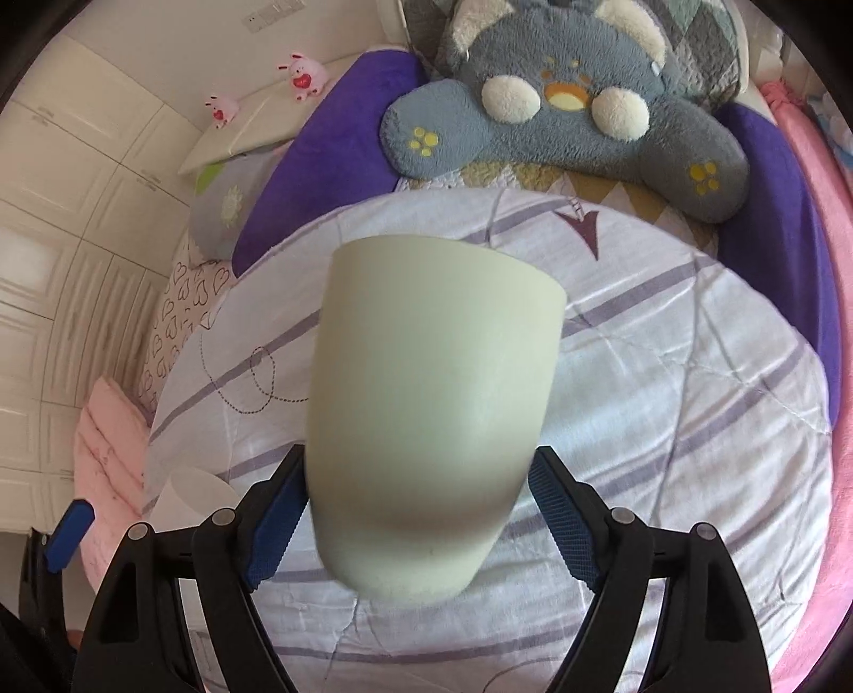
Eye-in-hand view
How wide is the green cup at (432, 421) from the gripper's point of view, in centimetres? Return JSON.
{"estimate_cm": 6.9}

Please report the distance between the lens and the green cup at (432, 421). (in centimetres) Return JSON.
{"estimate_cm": 7.6}

